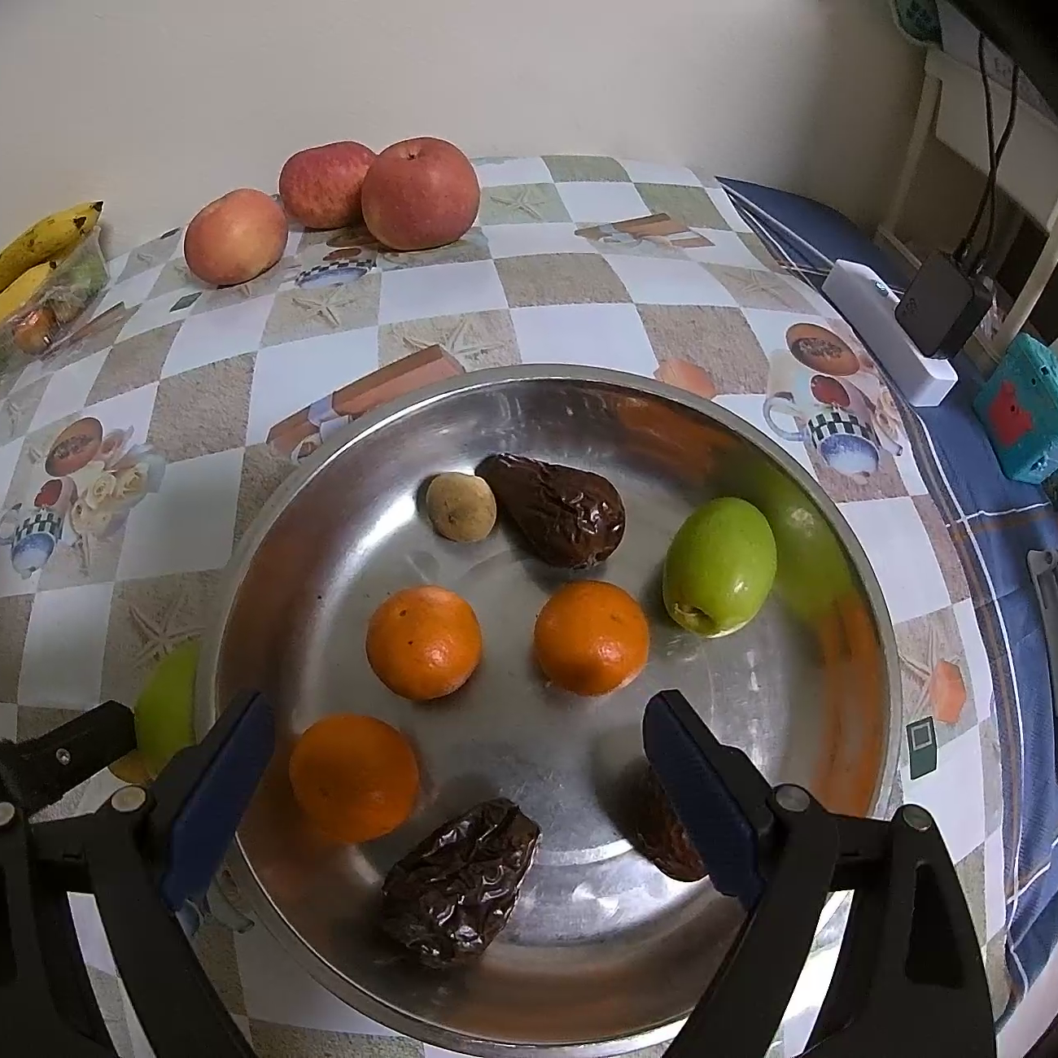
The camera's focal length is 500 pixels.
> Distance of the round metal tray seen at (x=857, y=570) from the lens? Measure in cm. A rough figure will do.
approximately 13 cm
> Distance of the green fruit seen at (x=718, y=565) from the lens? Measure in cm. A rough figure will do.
approximately 14 cm
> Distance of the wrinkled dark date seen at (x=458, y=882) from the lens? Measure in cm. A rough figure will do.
approximately 11 cm
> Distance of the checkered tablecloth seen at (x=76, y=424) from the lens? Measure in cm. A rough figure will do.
approximately 23 cm
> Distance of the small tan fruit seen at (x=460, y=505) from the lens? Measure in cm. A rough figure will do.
approximately 17 cm
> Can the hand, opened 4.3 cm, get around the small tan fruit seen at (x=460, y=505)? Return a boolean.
true
